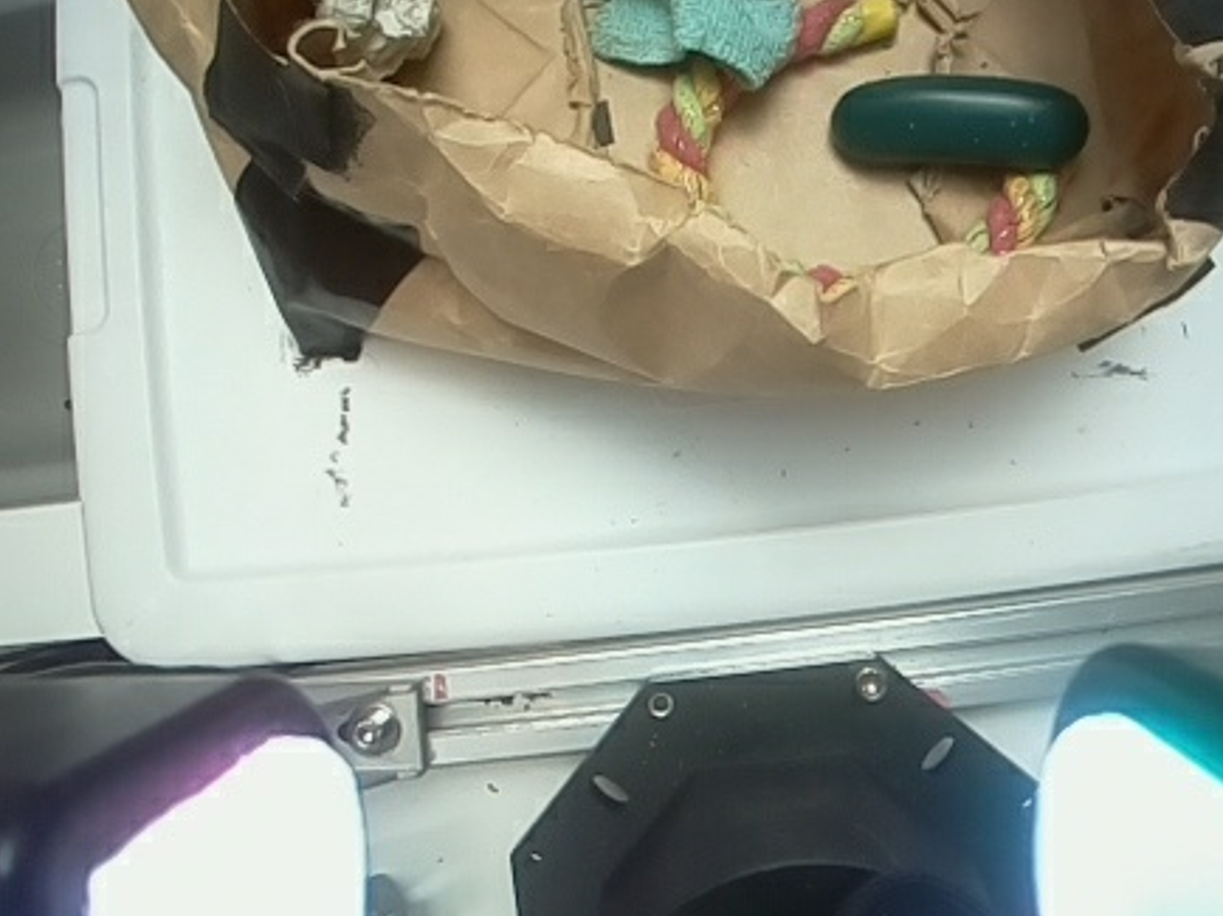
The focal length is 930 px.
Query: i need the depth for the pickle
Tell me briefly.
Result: The distance from the camera to the pickle is 27.5 cm.
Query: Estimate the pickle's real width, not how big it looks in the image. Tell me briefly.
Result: The estimated width of the pickle is 2.7 cm.
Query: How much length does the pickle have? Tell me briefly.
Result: Measured along its longest side, the pickle is about 7.7 cm.
